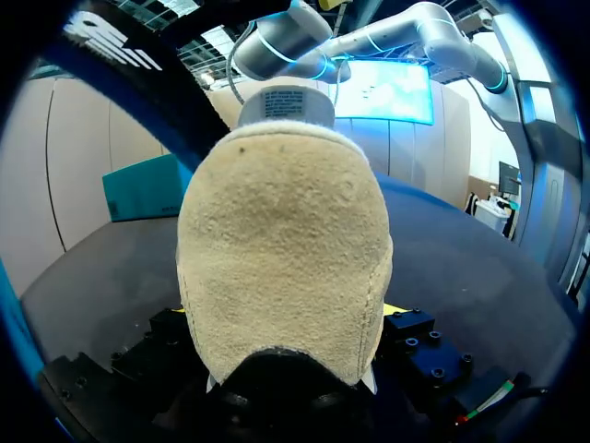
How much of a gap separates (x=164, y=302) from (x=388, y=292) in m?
0.207

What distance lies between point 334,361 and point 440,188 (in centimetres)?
273.2

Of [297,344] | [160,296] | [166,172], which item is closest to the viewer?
[297,344]

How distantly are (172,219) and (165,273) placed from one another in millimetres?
224

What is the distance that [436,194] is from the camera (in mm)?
2007

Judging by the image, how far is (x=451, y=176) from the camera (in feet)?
6.142

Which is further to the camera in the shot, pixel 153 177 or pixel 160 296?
pixel 153 177

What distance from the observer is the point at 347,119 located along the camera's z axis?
70.70 inches

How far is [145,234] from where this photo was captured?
295mm

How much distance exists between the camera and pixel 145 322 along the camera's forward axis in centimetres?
11.8

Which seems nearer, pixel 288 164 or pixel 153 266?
pixel 288 164

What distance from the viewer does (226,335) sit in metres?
0.047

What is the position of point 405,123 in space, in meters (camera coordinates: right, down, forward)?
(1.226, -1.129, 1.666)

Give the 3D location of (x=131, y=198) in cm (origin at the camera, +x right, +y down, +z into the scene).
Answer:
(-40.8, -6.9, 36.2)

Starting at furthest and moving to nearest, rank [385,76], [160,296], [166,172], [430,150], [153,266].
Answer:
[430,150], [385,76], [166,172], [153,266], [160,296]

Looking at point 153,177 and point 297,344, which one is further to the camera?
point 153,177

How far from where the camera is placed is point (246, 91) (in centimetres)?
209.3

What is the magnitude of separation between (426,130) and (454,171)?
746mm

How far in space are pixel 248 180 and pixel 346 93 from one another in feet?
6.796

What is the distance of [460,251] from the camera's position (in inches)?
7.54

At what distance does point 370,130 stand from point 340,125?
335 millimetres

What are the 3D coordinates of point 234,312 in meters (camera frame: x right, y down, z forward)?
(-0.016, 0.023, 0.047)

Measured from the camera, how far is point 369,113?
1.561 meters
